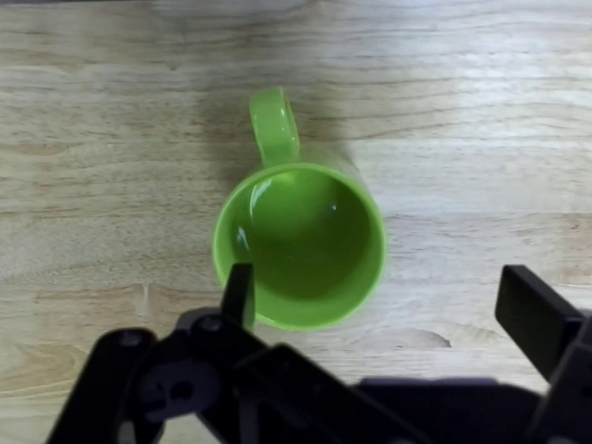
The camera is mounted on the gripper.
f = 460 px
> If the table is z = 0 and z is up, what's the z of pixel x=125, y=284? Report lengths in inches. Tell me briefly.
It's 0.0 inches up.
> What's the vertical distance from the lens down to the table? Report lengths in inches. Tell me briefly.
The camera is at 11.9 inches.
